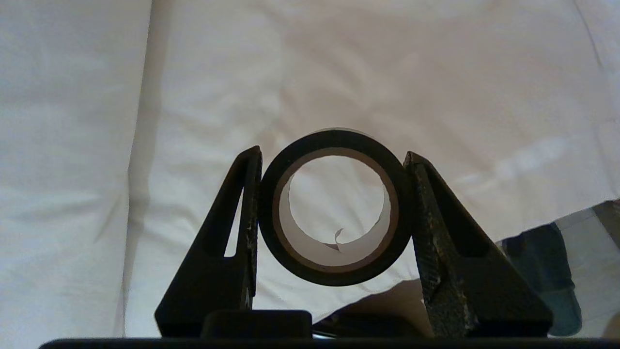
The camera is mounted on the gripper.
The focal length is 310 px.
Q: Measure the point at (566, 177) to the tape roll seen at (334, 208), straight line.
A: Best guess: 144 millimeters.
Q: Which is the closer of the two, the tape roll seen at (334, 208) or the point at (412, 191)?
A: the point at (412, 191)
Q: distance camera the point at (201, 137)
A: The depth is 240 millimeters.
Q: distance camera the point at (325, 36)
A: The camera is 206 millimeters from the point at (325, 36).
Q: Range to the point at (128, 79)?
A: 211 millimeters from the camera.
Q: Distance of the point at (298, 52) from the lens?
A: Roughly 212 millimeters from the viewpoint.
